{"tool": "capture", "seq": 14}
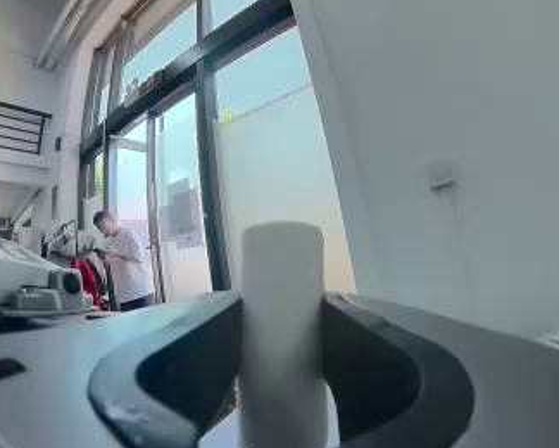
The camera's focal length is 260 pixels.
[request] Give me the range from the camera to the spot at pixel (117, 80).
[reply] 2.68 m
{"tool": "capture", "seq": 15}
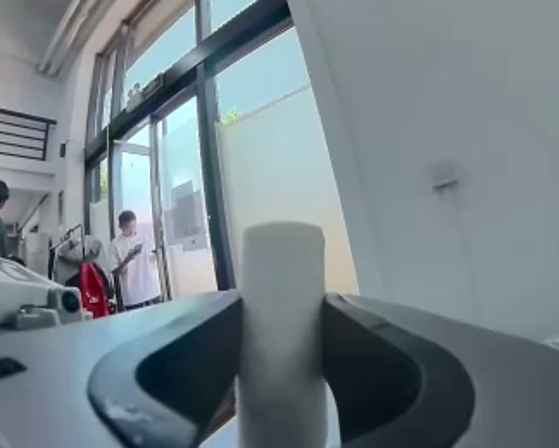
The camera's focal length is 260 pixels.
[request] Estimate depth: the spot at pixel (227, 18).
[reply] 1.74 m
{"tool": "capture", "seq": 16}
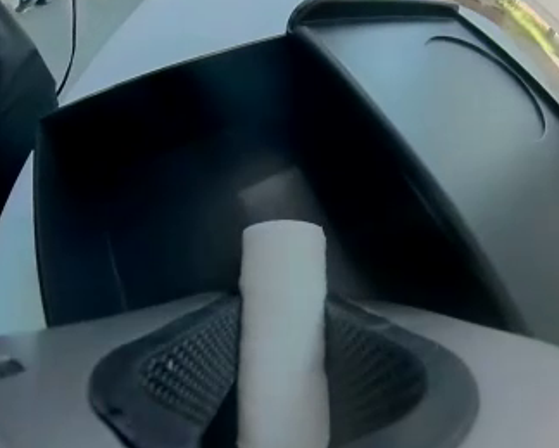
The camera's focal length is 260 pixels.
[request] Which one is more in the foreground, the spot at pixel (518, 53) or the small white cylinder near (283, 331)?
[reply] the small white cylinder near (283, 331)
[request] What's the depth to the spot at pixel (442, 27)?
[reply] 0.12 m
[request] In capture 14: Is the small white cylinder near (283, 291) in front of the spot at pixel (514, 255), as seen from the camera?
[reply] yes
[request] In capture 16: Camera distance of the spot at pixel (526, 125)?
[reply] 0.10 m
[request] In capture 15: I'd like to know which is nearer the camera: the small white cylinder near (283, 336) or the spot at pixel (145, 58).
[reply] the small white cylinder near (283, 336)
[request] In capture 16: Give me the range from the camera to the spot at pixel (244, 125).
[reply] 0.16 m
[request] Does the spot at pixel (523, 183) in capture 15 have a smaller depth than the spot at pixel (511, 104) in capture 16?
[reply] no
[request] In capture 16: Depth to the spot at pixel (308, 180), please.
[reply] 0.15 m
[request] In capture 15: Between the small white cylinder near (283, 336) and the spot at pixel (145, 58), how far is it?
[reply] 3.42 m
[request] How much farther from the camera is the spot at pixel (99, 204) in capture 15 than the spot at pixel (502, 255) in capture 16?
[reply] 2.88 m
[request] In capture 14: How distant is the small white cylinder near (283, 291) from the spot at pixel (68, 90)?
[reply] 4.69 m
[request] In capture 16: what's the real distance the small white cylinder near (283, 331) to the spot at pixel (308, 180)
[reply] 0.08 m
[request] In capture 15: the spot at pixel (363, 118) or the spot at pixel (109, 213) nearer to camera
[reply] the spot at pixel (363, 118)
